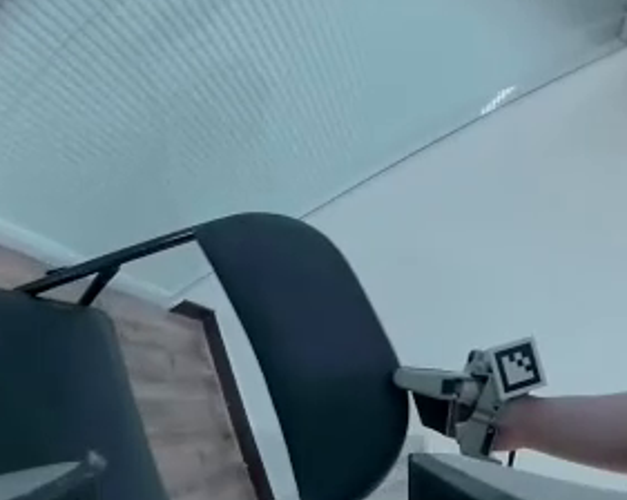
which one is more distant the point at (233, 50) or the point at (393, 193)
point at (393, 193)

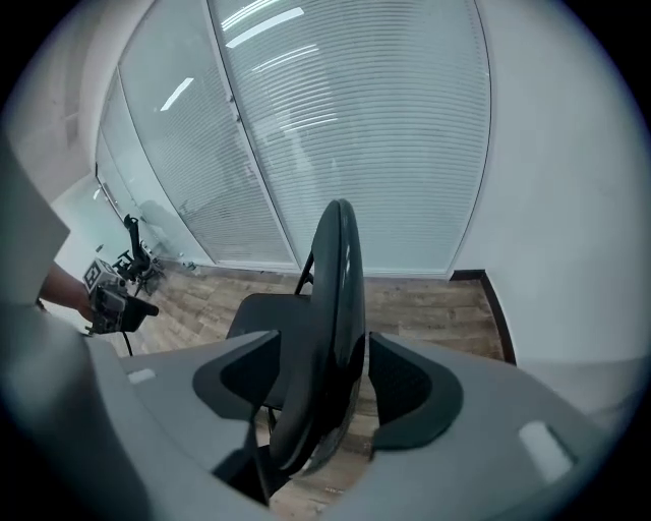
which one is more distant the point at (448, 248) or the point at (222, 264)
point at (222, 264)

